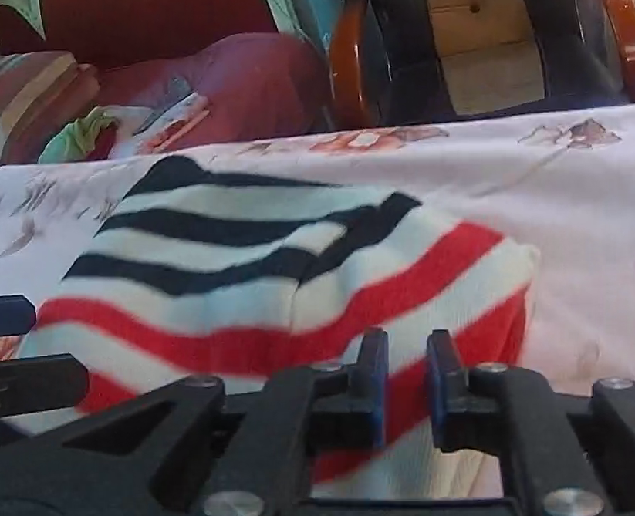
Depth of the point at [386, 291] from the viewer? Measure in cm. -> 20.0 centimeters
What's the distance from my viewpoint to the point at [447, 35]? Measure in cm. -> 114.1 centimeters
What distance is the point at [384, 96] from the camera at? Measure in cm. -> 112.5 centimeters
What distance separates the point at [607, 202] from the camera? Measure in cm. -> 23.9 centimeters
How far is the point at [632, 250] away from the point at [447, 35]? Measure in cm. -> 105.0 centimeters
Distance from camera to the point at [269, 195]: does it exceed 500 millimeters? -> no
